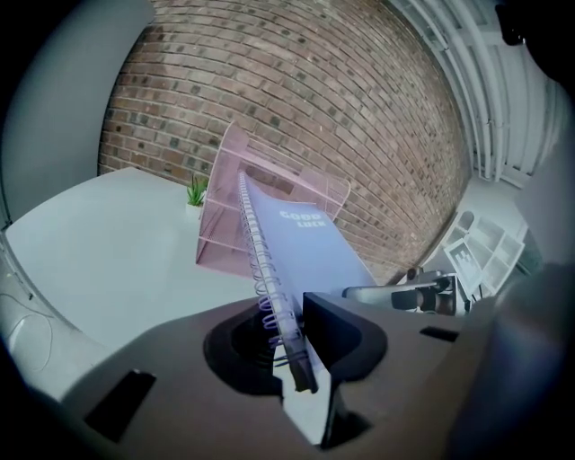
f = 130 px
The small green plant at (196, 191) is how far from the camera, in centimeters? Estimated at 33.8 cm.
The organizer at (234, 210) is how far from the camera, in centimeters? Estimated at 21.4 cm.
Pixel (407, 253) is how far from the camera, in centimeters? Estimated at 130.4 cm.
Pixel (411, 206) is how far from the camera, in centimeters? Estimated at 90.5 cm.
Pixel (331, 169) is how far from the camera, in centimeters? Estimated at 62.7 cm.
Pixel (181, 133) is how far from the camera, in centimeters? Estimated at 39.9 cm.
